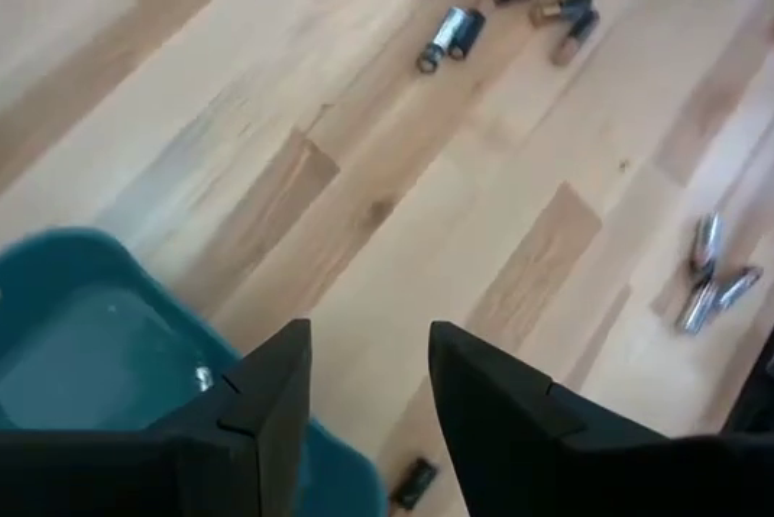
Q: Turning the photo 90 degrees so its left edge becomes the bottom, would the silvery battery near (698,312) be below or above the gripper?
A: above
Q: Which way should the camera pan to push the silvery battery near (698,312) out of the frame as quickly as possible: right or left?
A: left
Q: In the unaltered camera image, is the black-and-copper cylindrical battery near (586,23) to the left or right of the gripper?
A: right
